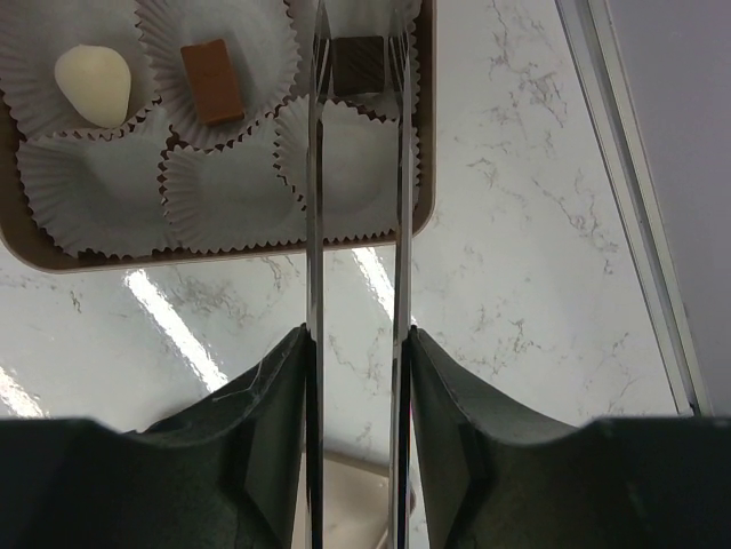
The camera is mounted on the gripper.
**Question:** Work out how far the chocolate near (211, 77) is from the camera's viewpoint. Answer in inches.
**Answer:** 8.1

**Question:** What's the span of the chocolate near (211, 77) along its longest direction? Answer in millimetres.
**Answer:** 35

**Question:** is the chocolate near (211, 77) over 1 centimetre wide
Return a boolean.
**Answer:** true

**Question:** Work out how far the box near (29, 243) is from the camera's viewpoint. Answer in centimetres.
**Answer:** 18.9

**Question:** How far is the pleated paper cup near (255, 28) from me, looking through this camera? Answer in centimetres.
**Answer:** 20.6

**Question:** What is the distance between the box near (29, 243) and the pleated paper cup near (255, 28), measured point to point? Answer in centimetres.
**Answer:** 13.8

